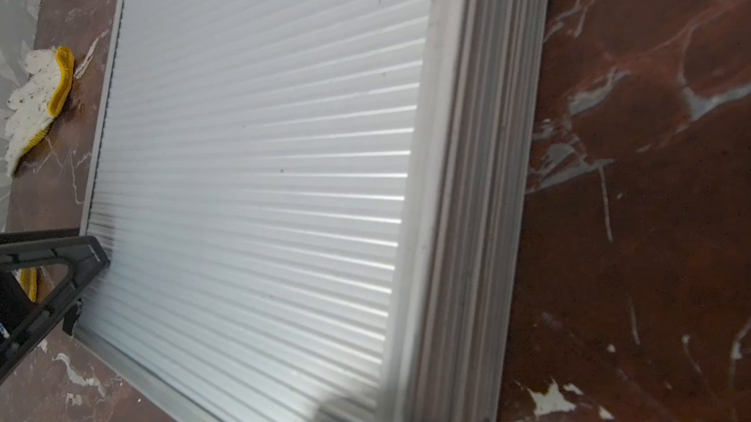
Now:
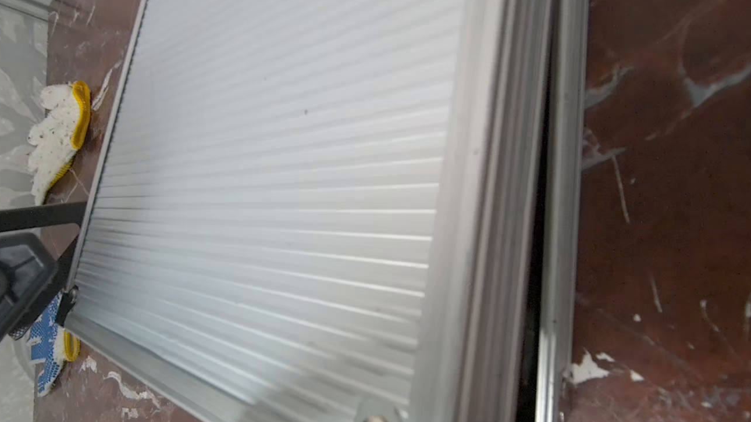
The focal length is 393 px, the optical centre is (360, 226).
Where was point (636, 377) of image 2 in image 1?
[605, 415]
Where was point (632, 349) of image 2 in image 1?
[603, 382]
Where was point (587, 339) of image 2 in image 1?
[555, 367]
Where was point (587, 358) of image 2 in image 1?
[553, 388]
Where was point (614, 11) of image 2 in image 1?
[614, 11]
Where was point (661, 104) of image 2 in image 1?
[656, 115]
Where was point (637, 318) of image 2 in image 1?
[612, 348]
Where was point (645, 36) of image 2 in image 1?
[646, 40]
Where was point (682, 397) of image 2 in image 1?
out of view
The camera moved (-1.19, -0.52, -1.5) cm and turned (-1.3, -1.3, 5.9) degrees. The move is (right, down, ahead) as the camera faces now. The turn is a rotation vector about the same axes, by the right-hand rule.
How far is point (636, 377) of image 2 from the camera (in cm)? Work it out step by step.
In image 1: (605, 415)
Lens distortion: small, but non-square pixels can throw off triangulation
Estimated depth: about 13.0 cm
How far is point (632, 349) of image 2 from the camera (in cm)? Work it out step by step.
In image 1: (603, 382)
Lens distortion: small, but non-square pixels can throw off triangulation
Estimated depth: about 13.1 cm
